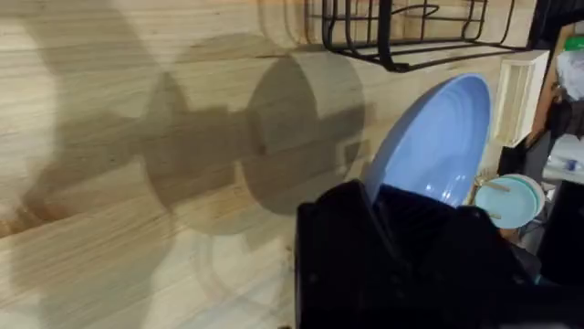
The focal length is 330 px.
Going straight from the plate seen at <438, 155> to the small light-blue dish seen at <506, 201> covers 61.3 cm.
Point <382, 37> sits 24.6 cm from the camera.
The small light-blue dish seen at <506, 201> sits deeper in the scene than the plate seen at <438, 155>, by 48.3 cm.
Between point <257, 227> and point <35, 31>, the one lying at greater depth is point <257, 227>.
